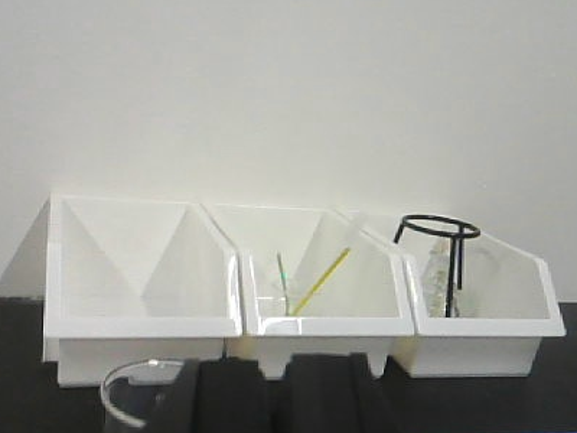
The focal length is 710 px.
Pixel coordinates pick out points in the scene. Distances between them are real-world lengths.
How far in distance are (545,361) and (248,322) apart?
1.165 feet

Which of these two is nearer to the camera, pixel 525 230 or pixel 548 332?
pixel 548 332

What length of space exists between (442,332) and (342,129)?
0.279 m

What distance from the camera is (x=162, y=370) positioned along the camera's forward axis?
0.401 meters

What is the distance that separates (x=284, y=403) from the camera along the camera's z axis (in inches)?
4.01

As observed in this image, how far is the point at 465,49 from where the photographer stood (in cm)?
83.2

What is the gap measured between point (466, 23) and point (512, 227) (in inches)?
10.48

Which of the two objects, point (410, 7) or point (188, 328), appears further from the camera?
point (410, 7)

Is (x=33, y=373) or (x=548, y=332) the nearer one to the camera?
(x=33, y=373)

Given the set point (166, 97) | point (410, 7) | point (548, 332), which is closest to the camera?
point (548, 332)

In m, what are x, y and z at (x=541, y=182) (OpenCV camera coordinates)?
(0.322, -0.043, 0.913)

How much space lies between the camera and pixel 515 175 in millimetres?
898

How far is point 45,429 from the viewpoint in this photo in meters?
0.502

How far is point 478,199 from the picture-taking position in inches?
35.03

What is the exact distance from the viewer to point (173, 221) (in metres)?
0.761

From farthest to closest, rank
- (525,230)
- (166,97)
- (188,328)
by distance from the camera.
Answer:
(525,230)
(166,97)
(188,328)

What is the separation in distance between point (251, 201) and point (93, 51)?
0.760 feet

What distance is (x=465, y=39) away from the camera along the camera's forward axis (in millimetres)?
828

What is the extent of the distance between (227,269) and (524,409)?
0.294 metres

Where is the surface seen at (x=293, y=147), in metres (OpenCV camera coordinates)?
(0.005, -0.077, 0.797)

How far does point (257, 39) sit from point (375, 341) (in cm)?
34.2

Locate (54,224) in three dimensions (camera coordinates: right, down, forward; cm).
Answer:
(-20.5, 0.7, 61.5)

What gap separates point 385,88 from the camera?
2.669ft
